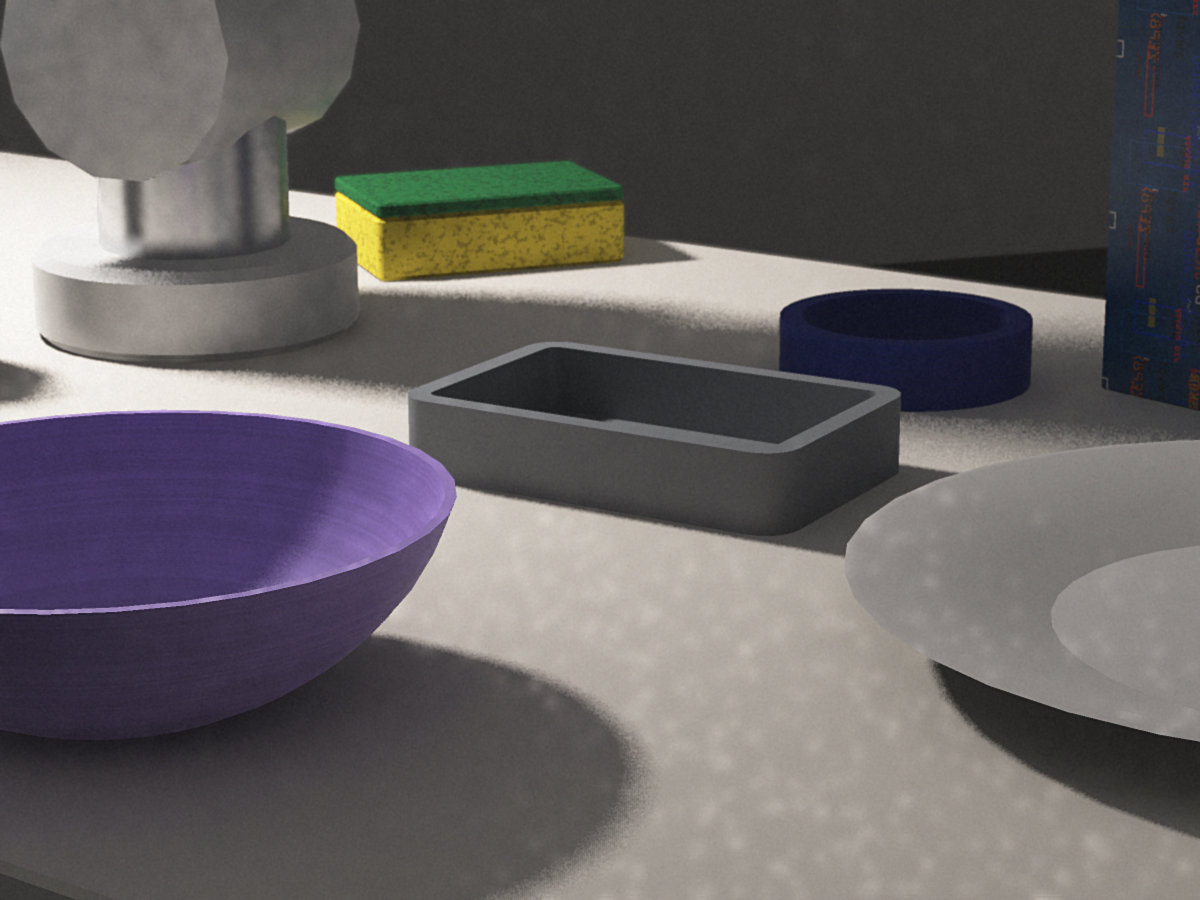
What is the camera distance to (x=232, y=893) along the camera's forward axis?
57.9 cm

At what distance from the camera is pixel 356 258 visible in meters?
1.077

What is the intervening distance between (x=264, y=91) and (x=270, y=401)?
130mm

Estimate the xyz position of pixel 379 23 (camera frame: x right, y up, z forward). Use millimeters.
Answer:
(-312, 604, 3835)

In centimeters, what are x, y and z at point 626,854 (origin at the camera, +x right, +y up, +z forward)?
(0.6, -8.9, 59.7)

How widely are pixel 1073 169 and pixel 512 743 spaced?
3.688 m

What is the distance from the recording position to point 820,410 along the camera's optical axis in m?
0.892

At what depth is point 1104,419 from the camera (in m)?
0.943

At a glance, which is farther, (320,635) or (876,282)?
(876,282)

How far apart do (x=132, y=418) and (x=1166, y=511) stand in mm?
305

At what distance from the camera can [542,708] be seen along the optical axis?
68.2 centimetres

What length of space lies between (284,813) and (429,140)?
131.08 inches

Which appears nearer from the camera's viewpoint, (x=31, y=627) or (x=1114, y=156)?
(x=31, y=627)

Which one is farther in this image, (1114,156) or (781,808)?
(1114,156)

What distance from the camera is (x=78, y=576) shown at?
749mm

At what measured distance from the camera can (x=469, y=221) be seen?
117.0cm

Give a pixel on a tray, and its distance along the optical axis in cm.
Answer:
(656, 458), 82.9 cm

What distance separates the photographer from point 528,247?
118.2 centimetres
